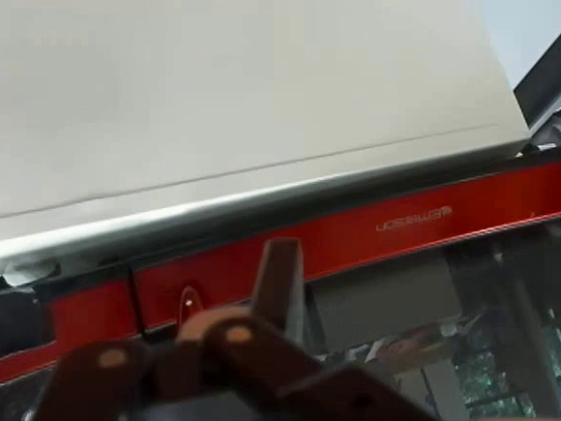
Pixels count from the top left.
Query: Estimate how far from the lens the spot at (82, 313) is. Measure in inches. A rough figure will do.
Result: About 18 inches
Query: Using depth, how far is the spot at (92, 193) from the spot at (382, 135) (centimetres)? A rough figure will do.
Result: About 20 centimetres
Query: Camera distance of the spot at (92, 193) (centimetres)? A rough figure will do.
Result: About 48 centimetres
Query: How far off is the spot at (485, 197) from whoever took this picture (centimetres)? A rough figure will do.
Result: About 50 centimetres
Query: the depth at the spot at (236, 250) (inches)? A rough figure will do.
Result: About 19 inches
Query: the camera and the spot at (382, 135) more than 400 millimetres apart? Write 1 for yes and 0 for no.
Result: 1
